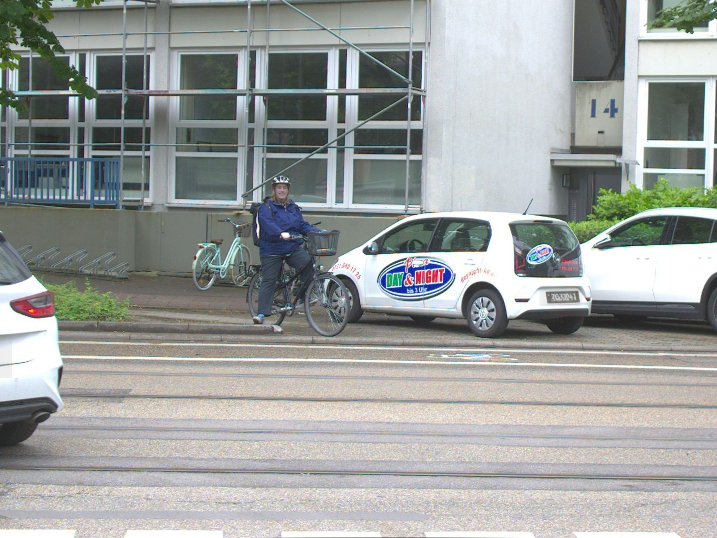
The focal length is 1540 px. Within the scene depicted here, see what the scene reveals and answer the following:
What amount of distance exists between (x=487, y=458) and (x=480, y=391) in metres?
3.17

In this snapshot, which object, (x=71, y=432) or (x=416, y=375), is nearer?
(x=71, y=432)

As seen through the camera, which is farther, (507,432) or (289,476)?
(507,432)

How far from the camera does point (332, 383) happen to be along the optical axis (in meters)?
12.7

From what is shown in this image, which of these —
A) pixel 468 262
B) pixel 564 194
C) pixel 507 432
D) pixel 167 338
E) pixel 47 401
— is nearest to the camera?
pixel 47 401

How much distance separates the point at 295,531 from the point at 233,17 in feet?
71.5

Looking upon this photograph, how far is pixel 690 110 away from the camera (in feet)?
115

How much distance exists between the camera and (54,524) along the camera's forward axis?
750 cm

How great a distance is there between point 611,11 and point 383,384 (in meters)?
24.6

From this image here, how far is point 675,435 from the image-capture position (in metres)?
10.5

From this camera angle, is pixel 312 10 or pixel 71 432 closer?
pixel 71 432

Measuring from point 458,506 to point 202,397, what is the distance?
424 cm

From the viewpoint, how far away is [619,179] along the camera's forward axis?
3338cm

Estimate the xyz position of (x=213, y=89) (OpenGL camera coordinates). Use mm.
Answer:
(-2825, 3452, -29817)

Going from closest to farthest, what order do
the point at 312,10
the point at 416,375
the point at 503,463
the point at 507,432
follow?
the point at 503,463
the point at 507,432
the point at 416,375
the point at 312,10

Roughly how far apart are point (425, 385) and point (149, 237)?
51.3 ft

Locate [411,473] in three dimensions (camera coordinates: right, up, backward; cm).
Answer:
(30, -117, -887)

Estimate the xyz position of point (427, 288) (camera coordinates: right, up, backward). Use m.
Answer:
(0.84, -0.23, -18.73)

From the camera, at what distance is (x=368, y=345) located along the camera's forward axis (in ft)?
55.8

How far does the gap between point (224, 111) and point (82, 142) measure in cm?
284

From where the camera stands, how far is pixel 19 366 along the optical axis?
8101 mm

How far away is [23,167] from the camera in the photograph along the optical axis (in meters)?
30.3

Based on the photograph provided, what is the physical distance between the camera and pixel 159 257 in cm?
2777
